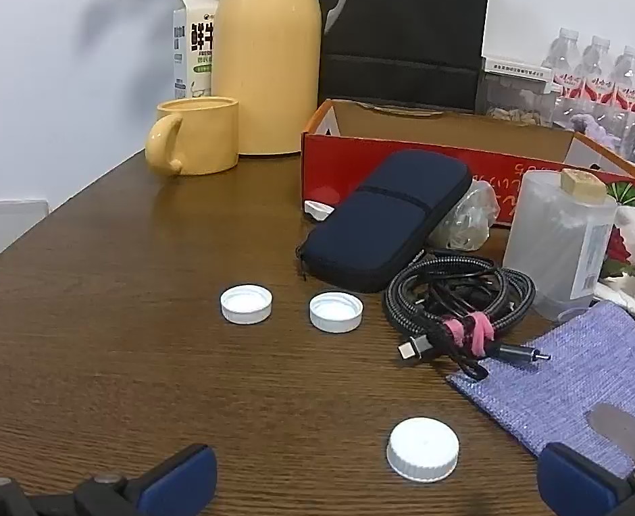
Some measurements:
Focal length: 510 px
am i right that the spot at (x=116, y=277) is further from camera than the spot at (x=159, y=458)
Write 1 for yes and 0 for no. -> 1
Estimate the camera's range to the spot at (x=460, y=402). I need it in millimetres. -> 225 mm.
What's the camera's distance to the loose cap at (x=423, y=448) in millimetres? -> 188 mm.
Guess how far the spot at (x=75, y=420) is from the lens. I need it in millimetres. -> 210 mm.
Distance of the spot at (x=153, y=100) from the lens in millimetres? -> 871 mm.
